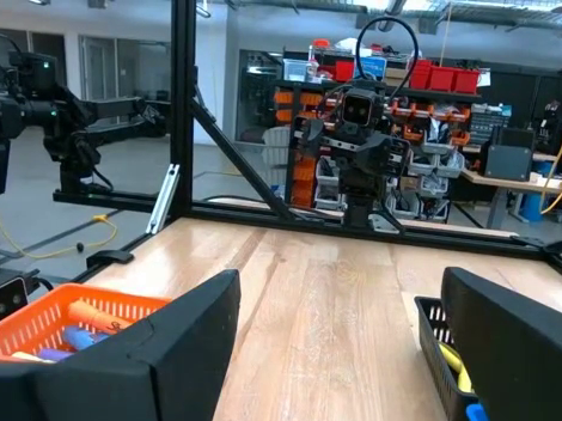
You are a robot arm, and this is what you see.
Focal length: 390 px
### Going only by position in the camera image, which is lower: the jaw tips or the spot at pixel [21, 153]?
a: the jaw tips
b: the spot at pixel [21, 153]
a

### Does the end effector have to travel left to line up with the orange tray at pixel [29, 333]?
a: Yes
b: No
a

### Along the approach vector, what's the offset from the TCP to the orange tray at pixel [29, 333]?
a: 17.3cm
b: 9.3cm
a

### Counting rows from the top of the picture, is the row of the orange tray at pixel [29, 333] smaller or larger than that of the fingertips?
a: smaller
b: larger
b

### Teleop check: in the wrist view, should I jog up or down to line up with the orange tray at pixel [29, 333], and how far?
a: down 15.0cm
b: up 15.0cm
a

